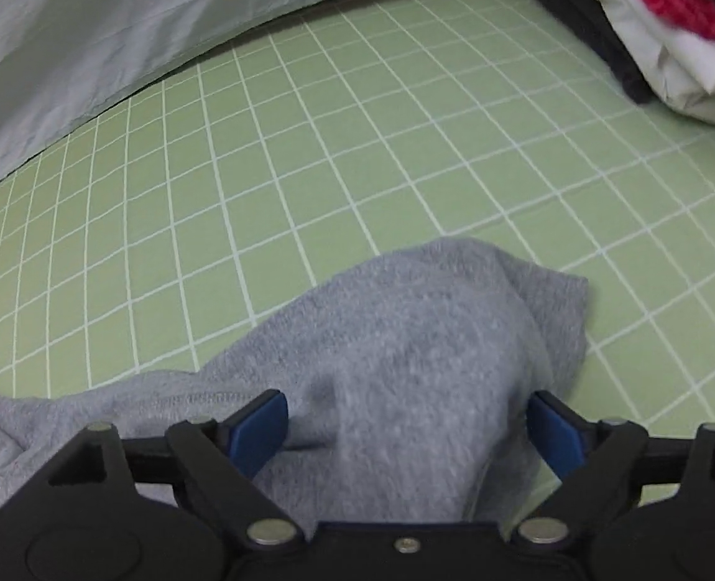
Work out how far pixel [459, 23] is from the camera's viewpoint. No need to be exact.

Pixel [459, 23] sits about 15 inches away.

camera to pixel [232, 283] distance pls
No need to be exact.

10 inches or so.

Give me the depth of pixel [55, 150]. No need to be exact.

15 inches from the camera.

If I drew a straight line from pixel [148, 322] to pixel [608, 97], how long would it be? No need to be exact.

About 14 inches, straight-line.

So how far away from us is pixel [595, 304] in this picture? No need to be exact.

About 9 inches.

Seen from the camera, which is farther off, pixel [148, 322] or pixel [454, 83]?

Pixel [454, 83], by depth.

